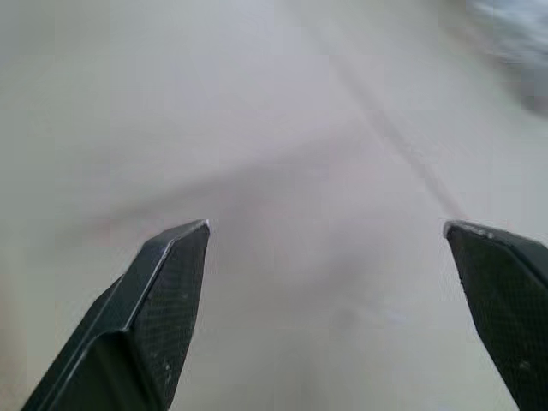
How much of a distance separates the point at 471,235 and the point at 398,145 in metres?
0.145

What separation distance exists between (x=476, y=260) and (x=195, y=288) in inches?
2.78

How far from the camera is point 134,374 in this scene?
2.37 inches

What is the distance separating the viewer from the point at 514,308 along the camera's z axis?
6.9cm

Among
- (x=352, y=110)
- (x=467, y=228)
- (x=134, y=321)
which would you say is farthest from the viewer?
(x=352, y=110)

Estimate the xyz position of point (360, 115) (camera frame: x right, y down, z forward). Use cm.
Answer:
(6.0, -6.0, 22.4)

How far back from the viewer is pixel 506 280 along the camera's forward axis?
7.2 centimetres

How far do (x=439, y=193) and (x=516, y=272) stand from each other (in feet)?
0.473

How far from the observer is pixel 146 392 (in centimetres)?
6.3

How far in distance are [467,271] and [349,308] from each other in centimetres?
5.9

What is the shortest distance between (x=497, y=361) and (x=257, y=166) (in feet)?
0.441

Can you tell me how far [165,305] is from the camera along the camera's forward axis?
0.225ft

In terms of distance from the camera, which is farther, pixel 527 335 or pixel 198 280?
pixel 198 280

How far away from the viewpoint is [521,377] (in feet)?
0.222

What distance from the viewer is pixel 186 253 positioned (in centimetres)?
8.3

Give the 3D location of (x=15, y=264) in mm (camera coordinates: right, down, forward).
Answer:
(-99, 23, 131)

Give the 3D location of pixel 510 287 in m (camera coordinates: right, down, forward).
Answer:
(0.051, 0.017, 0.071)

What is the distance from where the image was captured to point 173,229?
92 millimetres

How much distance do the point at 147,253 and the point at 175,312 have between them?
0.046 feet

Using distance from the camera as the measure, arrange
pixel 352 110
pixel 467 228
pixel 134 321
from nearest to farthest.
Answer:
pixel 134 321, pixel 467 228, pixel 352 110

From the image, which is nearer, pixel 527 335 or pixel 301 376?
pixel 527 335

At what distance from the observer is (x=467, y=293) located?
0.087 metres

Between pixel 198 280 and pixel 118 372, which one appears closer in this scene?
pixel 118 372
